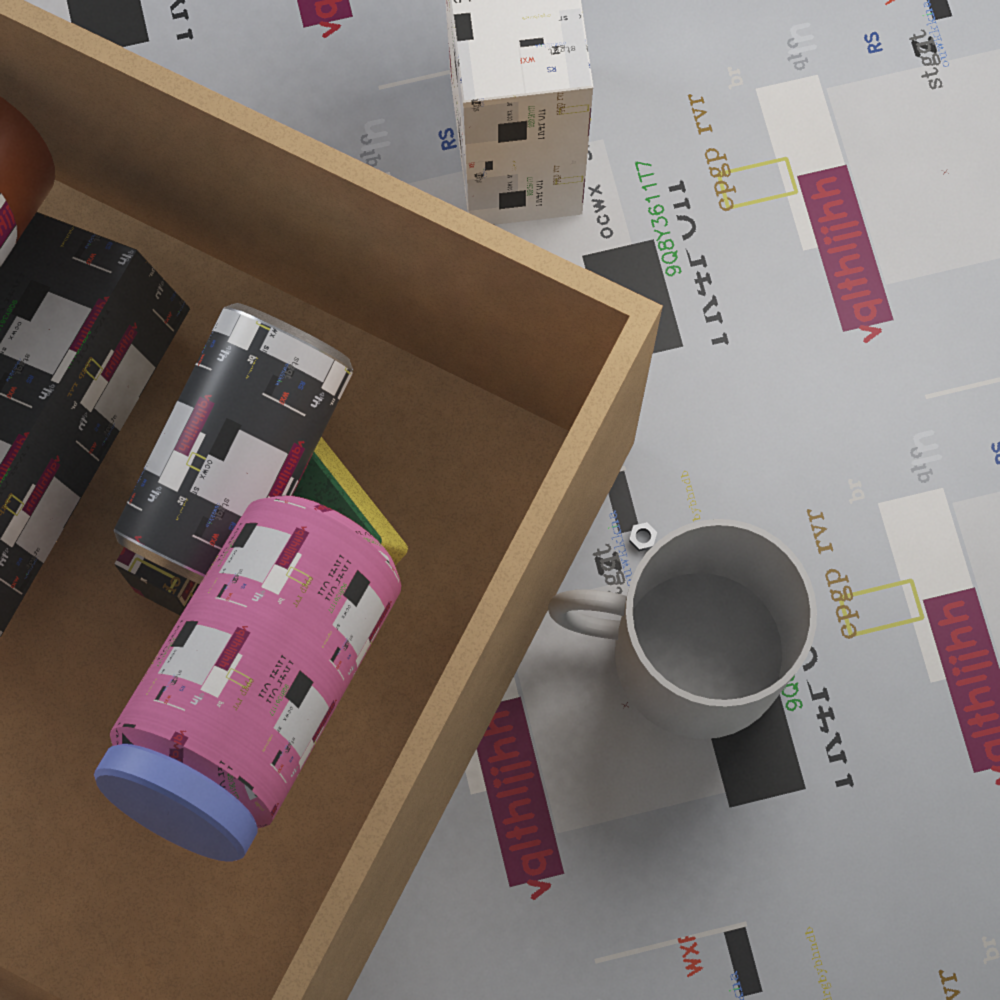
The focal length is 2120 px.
distance from camera to the can at pixel (232, 438): 37.1 in.
distant one of pixel (142, 409), the jar at pixel (249, 677): Pixel (142, 409).
distance from camera to pixel (745, 825): 42.6 in.
measured depth of the nut at pixel (642, 528): 43.9 in.
pixel (842, 73) distance from lens: 46.6 in.
